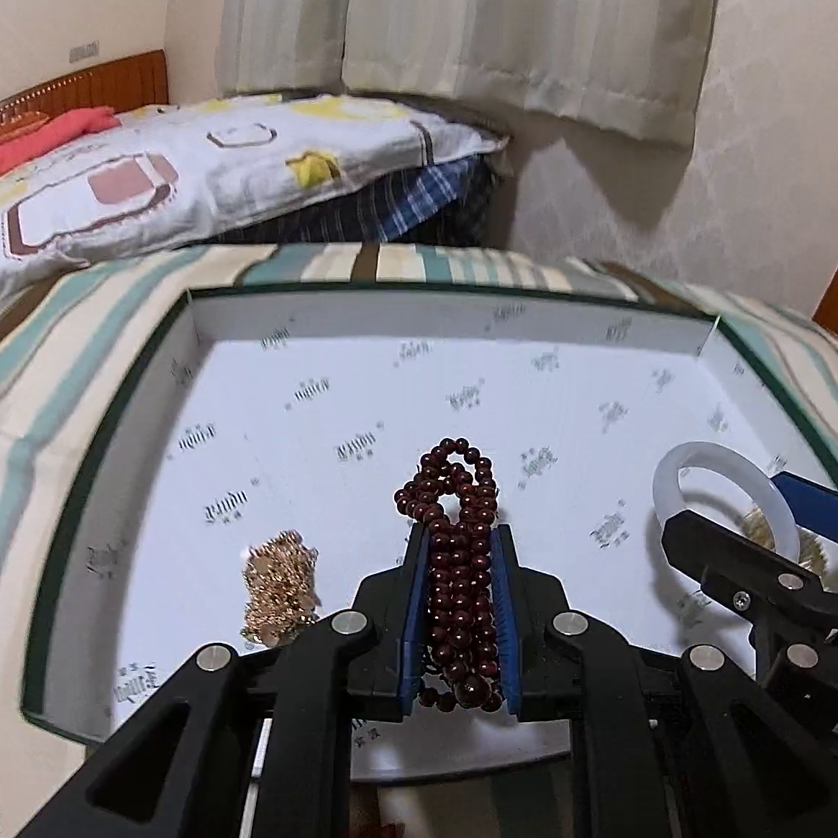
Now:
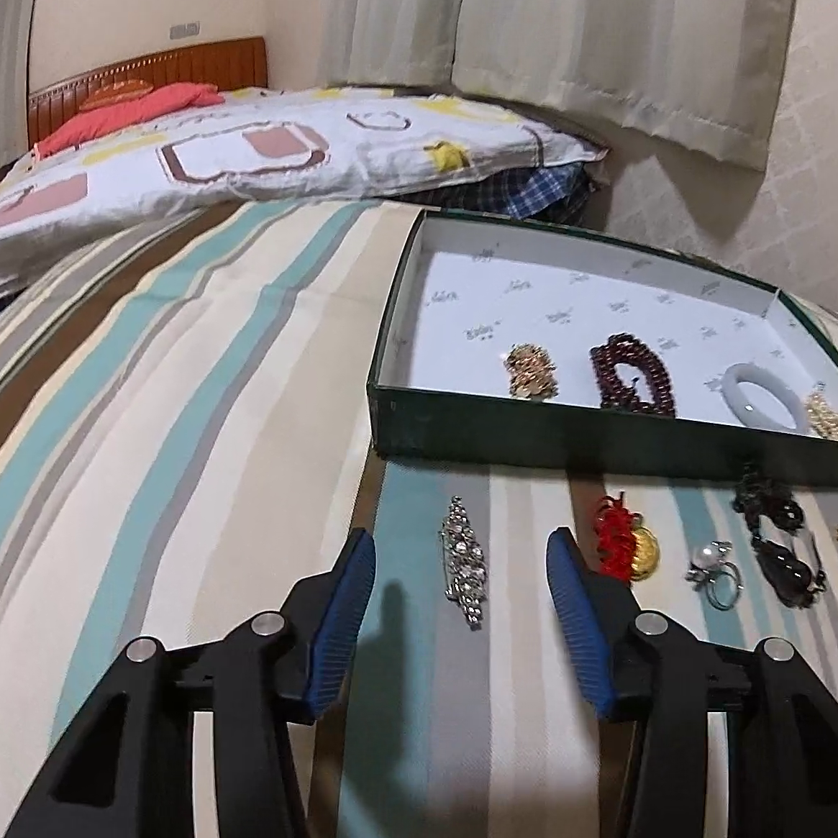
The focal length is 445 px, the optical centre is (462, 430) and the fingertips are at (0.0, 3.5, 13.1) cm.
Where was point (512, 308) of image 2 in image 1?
[288, 442]
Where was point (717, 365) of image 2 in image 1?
[624, 480]
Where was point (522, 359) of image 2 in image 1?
[264, 569]
